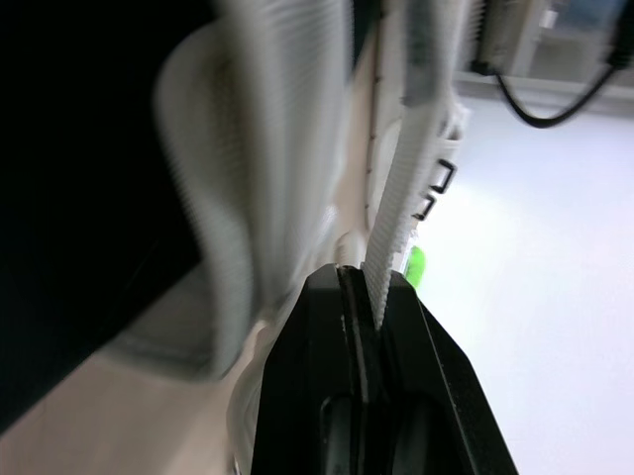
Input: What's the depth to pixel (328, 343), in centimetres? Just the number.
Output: 6.1
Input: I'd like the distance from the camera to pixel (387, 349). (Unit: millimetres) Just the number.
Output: 62
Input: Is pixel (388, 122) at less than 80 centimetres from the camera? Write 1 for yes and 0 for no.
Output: 1
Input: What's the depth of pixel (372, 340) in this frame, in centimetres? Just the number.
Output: 6.4
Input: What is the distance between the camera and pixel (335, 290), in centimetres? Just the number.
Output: 6.9
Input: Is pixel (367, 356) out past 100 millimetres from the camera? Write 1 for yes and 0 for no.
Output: 0
